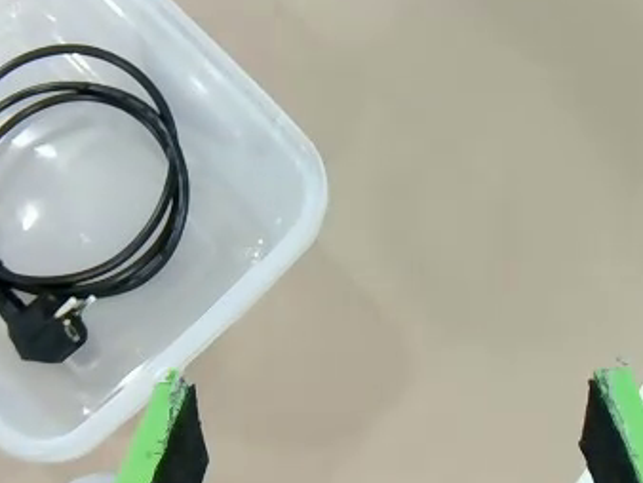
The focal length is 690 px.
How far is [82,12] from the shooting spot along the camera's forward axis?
0.425 meters

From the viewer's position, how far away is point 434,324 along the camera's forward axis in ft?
1.432

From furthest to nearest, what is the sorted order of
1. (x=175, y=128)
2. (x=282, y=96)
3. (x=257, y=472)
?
(x=282, y=96) > (x=175, y=128) > (x=257, y=472)

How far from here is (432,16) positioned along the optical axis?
20.49 inches

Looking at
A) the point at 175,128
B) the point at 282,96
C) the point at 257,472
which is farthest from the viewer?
the point at 282,96

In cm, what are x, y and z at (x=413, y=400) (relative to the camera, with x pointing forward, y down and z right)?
(41.8, 9.9, 5.6)

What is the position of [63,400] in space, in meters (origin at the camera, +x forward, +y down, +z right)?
(0.381, 0.093, -0.152)

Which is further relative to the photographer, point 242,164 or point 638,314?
point 638,314

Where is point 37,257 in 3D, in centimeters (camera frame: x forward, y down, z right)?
(40.8, 1.1, -17.8)

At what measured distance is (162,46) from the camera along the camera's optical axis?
1.216ft

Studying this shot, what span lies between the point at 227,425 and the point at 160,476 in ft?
0.950

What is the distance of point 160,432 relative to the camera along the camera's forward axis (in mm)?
127

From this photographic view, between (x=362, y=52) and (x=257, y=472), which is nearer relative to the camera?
(x=257, y=472)

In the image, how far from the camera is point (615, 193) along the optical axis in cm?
49.0

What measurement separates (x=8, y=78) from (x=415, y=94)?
294 millimetres

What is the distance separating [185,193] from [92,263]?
0.075 m

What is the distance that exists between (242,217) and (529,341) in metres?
0.204

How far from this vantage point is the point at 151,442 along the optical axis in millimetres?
125

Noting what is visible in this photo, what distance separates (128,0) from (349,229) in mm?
200

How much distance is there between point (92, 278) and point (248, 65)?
19.2 cm

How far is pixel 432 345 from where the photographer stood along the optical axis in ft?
1.416

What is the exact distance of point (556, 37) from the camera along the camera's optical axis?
53.2cm

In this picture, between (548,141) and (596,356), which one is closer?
(596,356)
